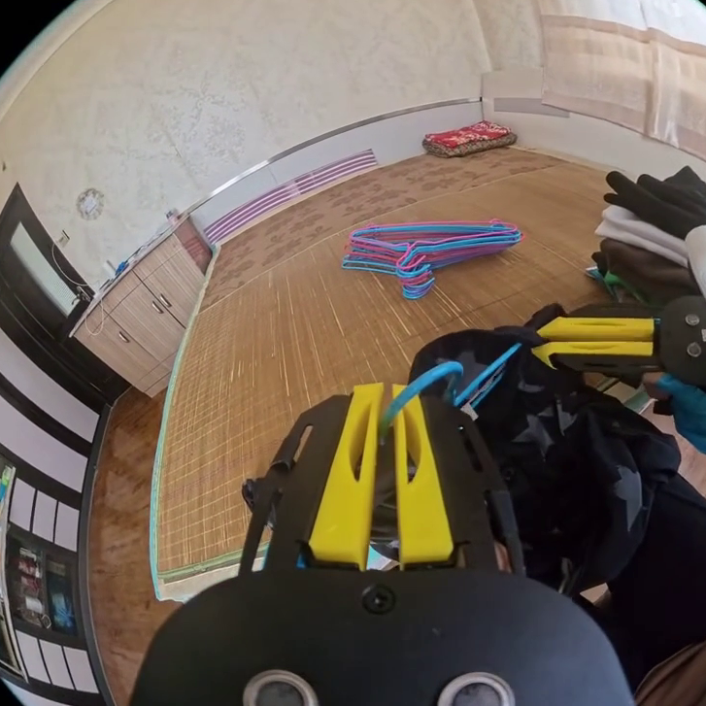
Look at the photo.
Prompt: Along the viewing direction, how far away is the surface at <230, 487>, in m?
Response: 0.594 metres

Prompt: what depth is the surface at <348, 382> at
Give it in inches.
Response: 26.3 inches

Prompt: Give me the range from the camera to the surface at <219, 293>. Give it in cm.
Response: 149.3 centimetres

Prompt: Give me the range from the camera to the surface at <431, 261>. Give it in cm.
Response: 81.0 centimetres

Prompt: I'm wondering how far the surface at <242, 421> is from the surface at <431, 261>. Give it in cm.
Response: 73.4 centimetres

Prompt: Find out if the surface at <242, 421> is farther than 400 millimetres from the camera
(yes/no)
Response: yes

